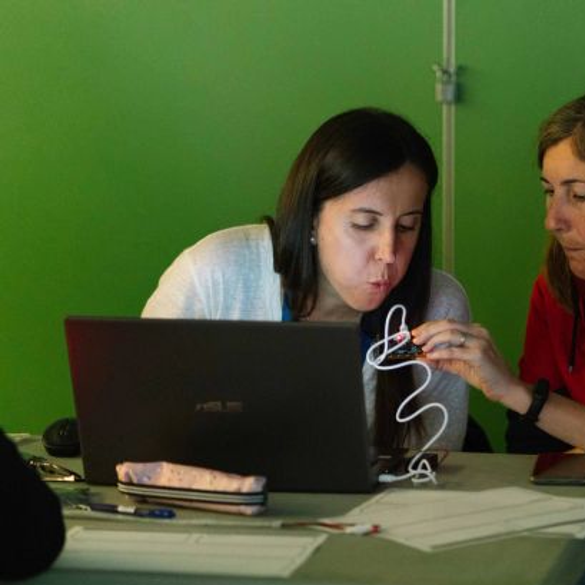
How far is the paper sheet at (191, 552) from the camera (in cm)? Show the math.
Edge pixels: (64, 549), (310, 557)
Physical size across the view ≈ 29.8 cm
Apparent size = √((310 − 64)² + (557 − 549)²) = 246 px
Focal length ≈ 2560 px
Distance from the camera = focal length × physical size / apparent size = 2560 × 29.8 / 246 = 310.1 cm
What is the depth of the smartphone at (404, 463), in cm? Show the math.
Edge pixels: (377, 466), (439, 459)
Physical size across the view ≈ 8.8 cm
Apparent size = √((439 − 377)² + (466 − 459)²) = 62 px
Distance from the camera = focal length × physical size / apparent size = 2560 × 8.8 / 62 = 363.4 cm
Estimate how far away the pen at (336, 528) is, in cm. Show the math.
Edge pixels: (281, 523), (380, 531)
Physical size across the view ≈ 12.6 cm
Apparent size = √((380 − 281)² + (531 − 523)²) = 99 px
Distance from the camera = focal length × physical size / apparent size = 2560 × 12.6 / 99 = 325.8 cm
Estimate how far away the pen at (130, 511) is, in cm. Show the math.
Edge pixels: (71, 506), (175, 514)
Physical size across the view ≈ 13.5 cm
Apparent size = √((175 − 71)² + (514 − 506)²) = 104 px
Distance from the camera = focal length × physical size / apparent size = 2560 × 13.5 / 104 = 332.3 cm
